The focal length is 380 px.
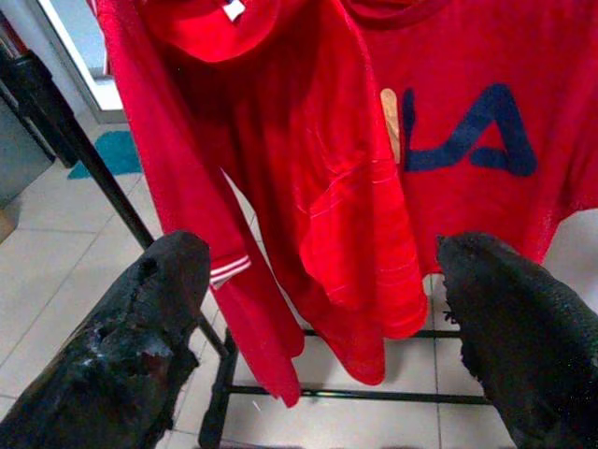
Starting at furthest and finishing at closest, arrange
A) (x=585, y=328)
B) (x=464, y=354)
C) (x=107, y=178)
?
(x=107, y=178) → (x=464, y=354) → (x=585, y=328)

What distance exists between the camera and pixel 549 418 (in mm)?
63

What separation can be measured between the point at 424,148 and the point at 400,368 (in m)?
0.602

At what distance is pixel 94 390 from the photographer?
5.7cm

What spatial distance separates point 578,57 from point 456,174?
144 mm

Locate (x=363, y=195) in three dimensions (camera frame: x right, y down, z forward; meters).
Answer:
(0.050, -0.017, 0.292)

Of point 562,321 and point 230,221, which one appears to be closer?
point 562,321

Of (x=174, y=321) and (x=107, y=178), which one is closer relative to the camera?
(x=174, y=321)

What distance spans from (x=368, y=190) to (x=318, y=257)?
8.6 centimetres

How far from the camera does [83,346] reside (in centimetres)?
6.0

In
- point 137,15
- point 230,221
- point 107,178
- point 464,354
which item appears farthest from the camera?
point 107,178

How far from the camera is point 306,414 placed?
0.786 metres

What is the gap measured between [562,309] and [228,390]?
2.904 feet

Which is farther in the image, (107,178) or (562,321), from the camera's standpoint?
(107,178)

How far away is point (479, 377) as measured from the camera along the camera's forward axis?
3.20 inches

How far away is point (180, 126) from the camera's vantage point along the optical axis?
277 millimetres

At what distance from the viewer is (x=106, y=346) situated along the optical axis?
0.200 ft

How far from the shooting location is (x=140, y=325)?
0.066m

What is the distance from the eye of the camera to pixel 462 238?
0.307 feet

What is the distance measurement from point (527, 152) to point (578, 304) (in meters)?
0.331

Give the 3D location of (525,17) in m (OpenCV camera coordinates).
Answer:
(0.167, -0.146, 0.275)

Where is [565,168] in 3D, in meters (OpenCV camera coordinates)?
(0.233, -0.042, 0.325)
